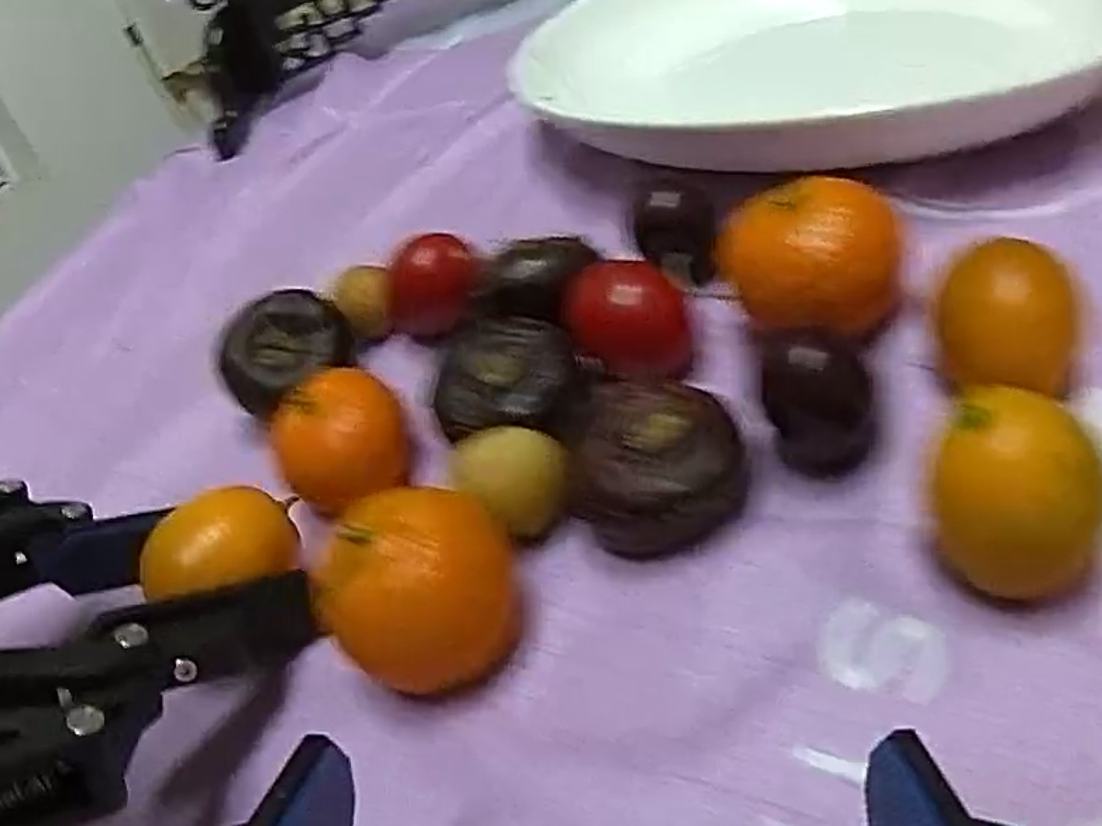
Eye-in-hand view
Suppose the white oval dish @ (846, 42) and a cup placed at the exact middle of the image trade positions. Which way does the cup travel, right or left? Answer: right
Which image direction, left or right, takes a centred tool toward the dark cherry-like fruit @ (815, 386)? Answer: right
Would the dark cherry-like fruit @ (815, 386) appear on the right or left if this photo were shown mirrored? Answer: left
